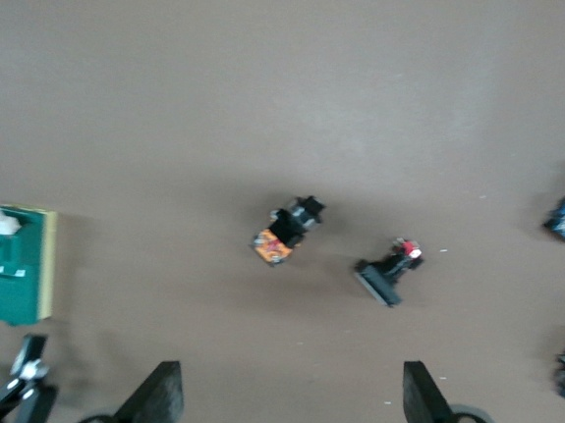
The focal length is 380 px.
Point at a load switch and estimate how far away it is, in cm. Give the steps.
Location: (25, 265)
Opposite edges: (28, 208), (28, 324)
Span in pixels = 324 - 208 = 116 px
Physical span ~ 12.1 cm
Depth = focal length * physical span / span in pixels = 380 * 12.1 / 116 = 39.6 cm
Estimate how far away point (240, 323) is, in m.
0.415
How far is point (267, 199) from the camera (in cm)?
38.8
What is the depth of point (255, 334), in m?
0.417
